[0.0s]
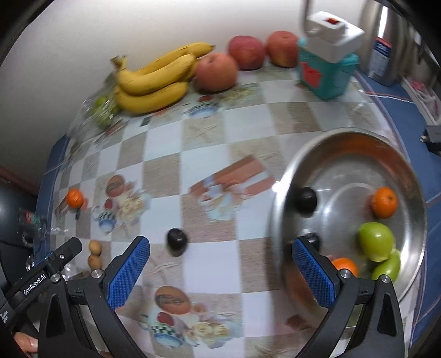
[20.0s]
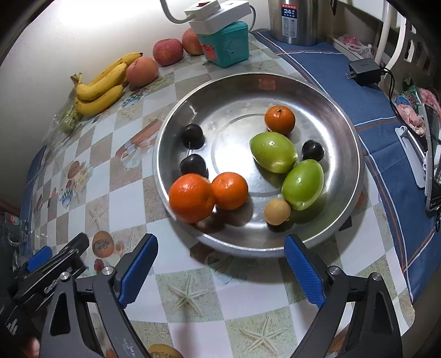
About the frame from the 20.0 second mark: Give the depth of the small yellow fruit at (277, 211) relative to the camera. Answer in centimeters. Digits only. 14.2
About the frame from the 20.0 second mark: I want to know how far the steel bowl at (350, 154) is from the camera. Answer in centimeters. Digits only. 14.0
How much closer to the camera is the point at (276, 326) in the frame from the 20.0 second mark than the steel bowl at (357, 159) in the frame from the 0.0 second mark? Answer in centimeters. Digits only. 4.2
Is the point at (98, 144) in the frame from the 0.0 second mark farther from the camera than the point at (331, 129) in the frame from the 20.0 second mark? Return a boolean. true
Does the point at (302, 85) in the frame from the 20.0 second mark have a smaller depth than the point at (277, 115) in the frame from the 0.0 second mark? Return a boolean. true
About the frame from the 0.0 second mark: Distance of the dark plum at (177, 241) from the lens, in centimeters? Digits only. 17.5
